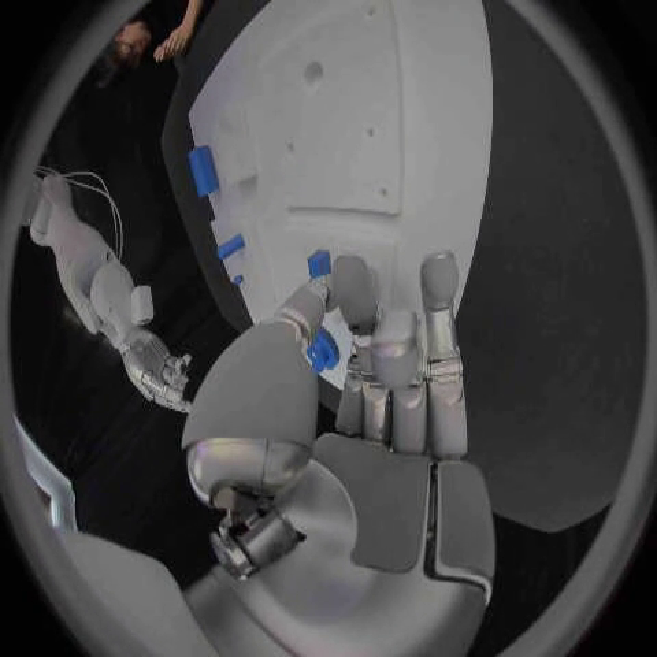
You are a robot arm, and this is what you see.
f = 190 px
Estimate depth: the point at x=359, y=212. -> Somewhere near 12.7 cm.
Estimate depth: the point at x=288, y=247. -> Somewhere near 18.8 cm.
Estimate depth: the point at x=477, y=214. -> Somewhere near 7.9 cm.
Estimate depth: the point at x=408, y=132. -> Somewhere near 7.8 cm.
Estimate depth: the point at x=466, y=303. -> Somewhere near 11.5 cm.
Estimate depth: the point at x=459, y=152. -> Somewhere near 6.8 cm.
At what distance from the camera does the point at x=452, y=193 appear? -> It's about 8.2 cm away.
